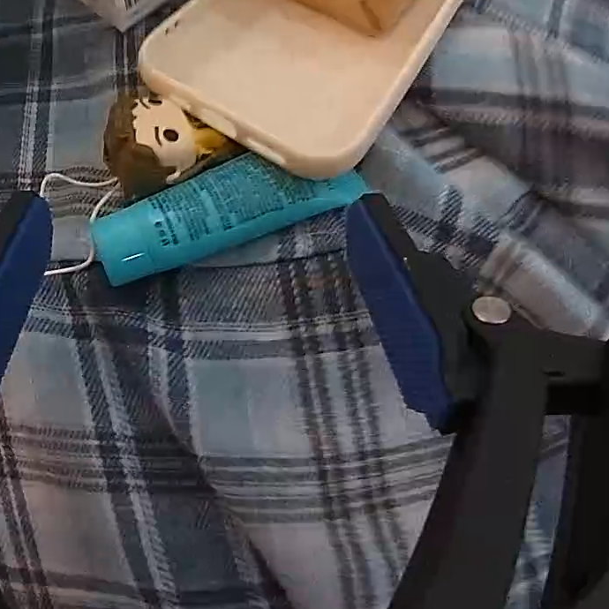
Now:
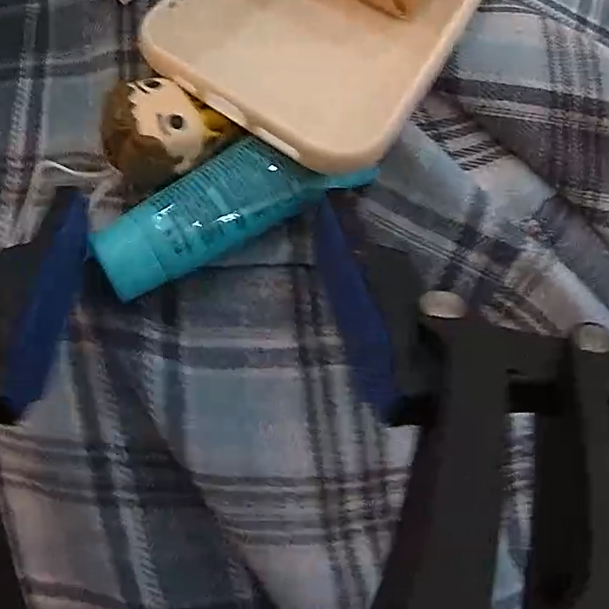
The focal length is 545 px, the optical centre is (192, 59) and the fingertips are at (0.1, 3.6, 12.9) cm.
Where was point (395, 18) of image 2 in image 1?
[371, 35]
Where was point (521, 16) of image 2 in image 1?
[492, 28]
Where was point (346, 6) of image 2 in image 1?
[325, 26]
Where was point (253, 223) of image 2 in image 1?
[245, 224]
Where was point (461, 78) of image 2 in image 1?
[434, 88]
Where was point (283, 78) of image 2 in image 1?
[268, 92]
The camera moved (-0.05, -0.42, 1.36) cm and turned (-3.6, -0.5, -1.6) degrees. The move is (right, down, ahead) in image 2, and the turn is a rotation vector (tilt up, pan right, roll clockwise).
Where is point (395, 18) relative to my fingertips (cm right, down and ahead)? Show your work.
In image 1: (371, 35)
Lens distortion: too large to triangulate
Depth by eye: about 14.8 cm
Right of the camera: about 5.8 cm
Down from the camera: about -1.2 cm
Offset = (right, down, depth) - fingertips = (5.8, -1.2, 14.8) - (0.1, 3.6, 12.9) = (5.7, -4.8, 1.9) cm
If I closed now, would that point be between the fingertips? no
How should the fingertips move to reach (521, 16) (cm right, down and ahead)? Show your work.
In image 1: (492, 28)
Lens distortion: too large to triangulate
Depth by eye: about 13.9 cm
Right of the camera: about 9.7 cm
Down from the camera: about -1.3 cm
Offset = (right, down, depth) - fingertips = (9.7, -1.3, 13.9) - (0.1, 3.6, 12.9) = (9.6, -4.9, 1.0) cm
If I closed now, would that point be between the fingertips? no
